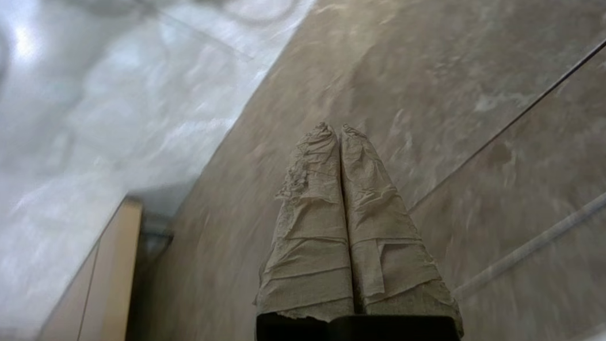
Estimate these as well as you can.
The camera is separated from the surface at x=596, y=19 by two hundred fifty-five millimetres.
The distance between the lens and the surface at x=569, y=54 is two hundred sixty-five millimetres.
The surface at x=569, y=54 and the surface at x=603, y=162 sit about eighty-eight millimetres from each other.
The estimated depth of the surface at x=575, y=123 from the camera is two hundred forty-eight millimetres.
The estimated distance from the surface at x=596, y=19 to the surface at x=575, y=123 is seventy-eight millimetres.
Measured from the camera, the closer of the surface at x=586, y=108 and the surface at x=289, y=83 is the surface at x=586, y=108.
